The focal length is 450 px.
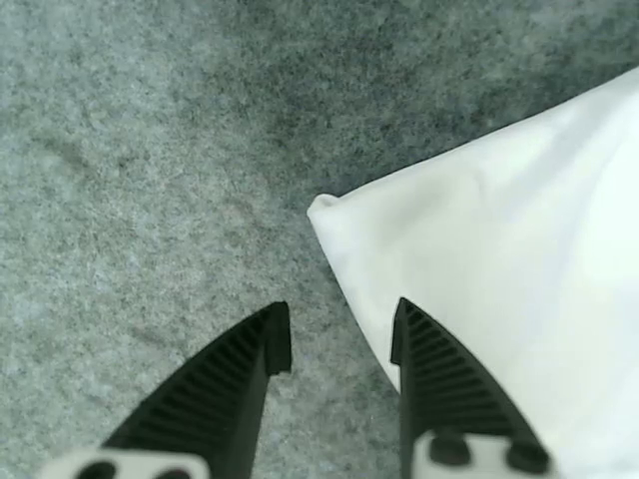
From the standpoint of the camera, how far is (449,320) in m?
0.17

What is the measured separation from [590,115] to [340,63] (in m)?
0.08

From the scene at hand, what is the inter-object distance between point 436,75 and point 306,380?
125 mm

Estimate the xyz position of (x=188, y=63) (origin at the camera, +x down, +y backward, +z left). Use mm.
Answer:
(-56, -143, 41)

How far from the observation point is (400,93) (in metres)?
0.15

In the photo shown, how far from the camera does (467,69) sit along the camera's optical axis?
5.66 inches

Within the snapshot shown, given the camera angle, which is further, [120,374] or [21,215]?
[120,374]

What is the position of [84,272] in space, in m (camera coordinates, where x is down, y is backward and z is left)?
(0.012, -0.168, 0.086)

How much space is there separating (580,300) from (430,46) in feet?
0.36

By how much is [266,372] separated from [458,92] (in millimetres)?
105

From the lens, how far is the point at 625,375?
0.18 meters

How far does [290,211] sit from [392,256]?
4.0cm

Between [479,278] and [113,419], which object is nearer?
[479,278]

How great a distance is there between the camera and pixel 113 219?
0.16 meters

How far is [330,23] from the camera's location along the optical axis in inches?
5.47

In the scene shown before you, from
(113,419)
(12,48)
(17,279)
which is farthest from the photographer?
(113,419)

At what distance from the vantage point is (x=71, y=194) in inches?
6.18

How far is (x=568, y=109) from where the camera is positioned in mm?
146

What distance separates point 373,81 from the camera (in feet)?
0.47

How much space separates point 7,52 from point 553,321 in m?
0.21

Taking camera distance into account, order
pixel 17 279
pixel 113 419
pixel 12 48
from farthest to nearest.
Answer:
pixel 113 419, pixel 17 279, pixel 12 48

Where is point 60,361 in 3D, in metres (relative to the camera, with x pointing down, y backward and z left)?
(0.048, -0.181, 0.103)

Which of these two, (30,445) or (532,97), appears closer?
(532,97)
